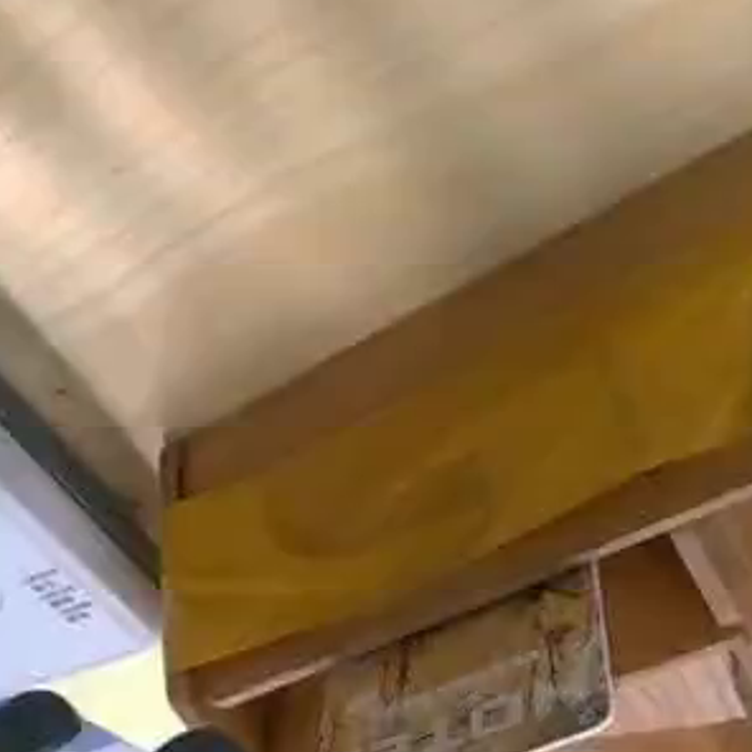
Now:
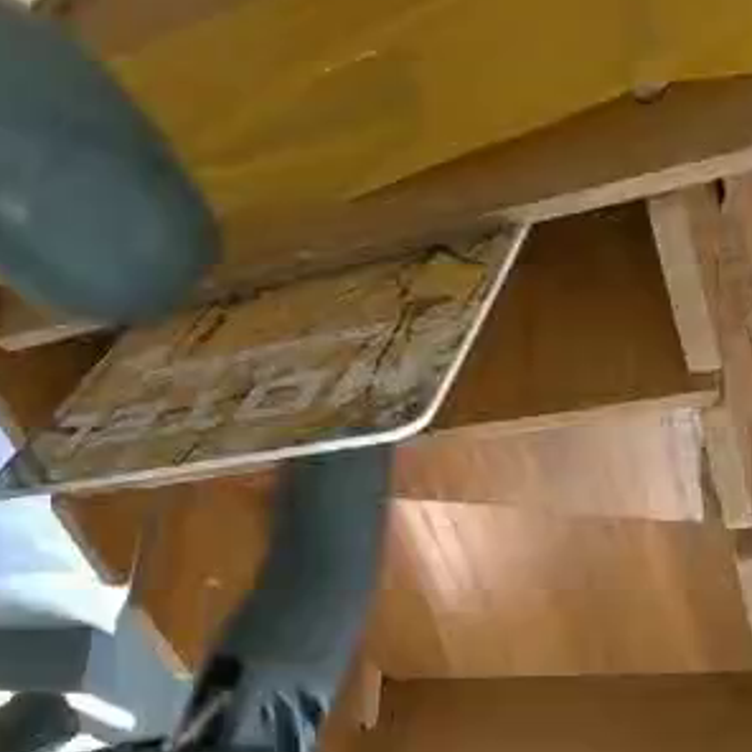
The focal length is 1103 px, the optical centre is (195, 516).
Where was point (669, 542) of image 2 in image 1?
[721, 739]
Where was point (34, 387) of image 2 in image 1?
[255, 735]
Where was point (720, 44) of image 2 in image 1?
[683, 436]
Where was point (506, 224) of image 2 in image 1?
[582, 564]
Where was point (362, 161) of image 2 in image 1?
[467, 535]
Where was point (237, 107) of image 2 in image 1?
[356, 508]
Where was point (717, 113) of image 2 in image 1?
[696, 477]
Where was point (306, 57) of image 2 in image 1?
[397, 468]
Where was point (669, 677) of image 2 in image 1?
out of view
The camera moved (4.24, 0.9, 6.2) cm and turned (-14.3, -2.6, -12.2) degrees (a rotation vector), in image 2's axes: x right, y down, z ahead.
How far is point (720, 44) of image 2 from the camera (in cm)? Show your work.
Same point in image 1: (683, 436)
Lens distortion: small
With the camera's turn undone = (683, 436) rotated by (14.3, 2.6, 12.2) degrees = (801, 265)
Disparity in y = 265 - 44 = 221 px
Pixels from centre = 265 - 516 = -251 px
Depth = (focal length * move down - pixels from centre * move ahead) / disparity = (1103 * 0.9 - (-251) * 6.2) / 221 = (992.7 - (-1556.2)) / 221 = 2548.9 / 221 = 11.5 cm
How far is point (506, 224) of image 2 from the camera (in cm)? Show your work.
Same point in image 1: (582, 564)
Lens distortion: small
With the camera's turn undone = (582, 564) rotated by (14.3, 2.6, 12.2) degrees = (654, 376)
Disparity in y = 376 - 224 = 152 px
Pixels from centre = 376 - 516 = -140 px
Depth = (focal length * move down - pixels from centre * move ahead) / disparity = (1103 * 0.9 - (-140) * 6.2) / 152 = (992.7 - (-868)) / 152 = 1860.7 / 152 = 12.2 cm
